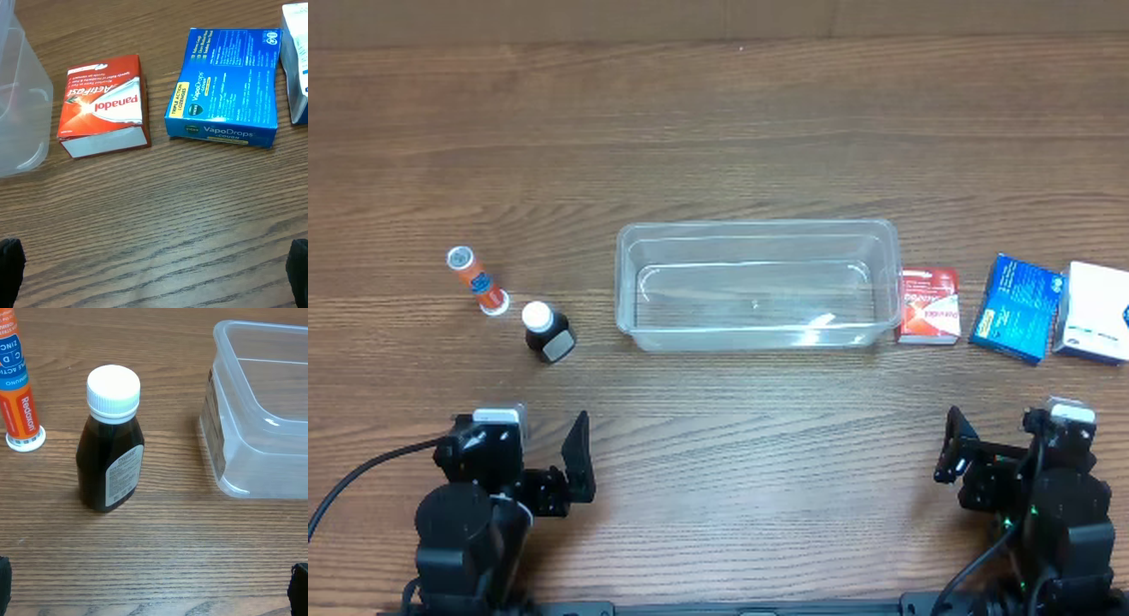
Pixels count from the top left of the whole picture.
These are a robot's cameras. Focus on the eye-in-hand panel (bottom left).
the white cap at <113, 393> fingertip range - 0.096 m.
the orange tube at <4, 370> fingertip range - 0.176 m.
